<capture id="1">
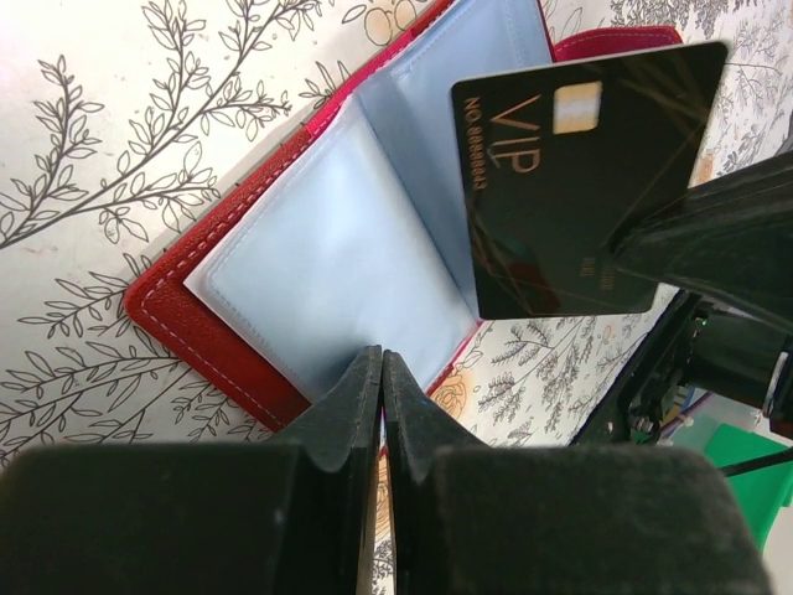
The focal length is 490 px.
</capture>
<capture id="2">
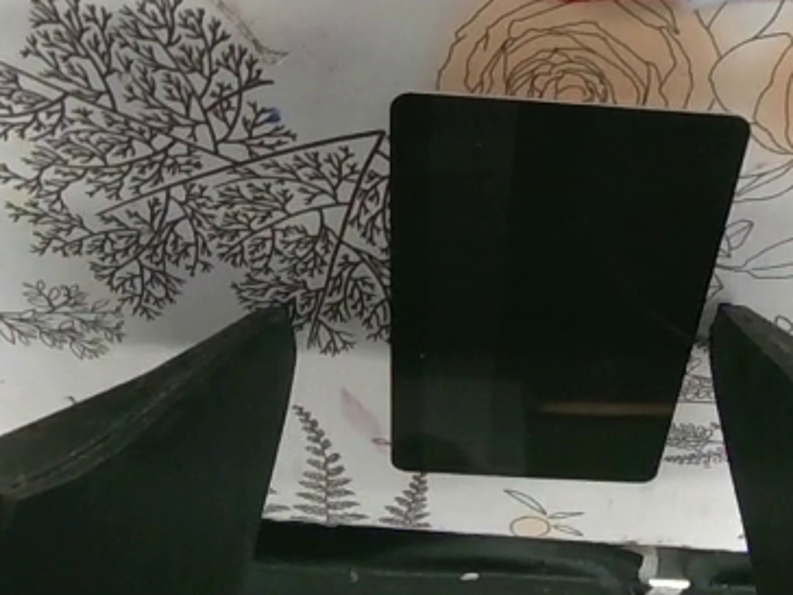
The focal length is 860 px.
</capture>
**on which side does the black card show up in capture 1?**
right

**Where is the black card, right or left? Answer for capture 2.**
right

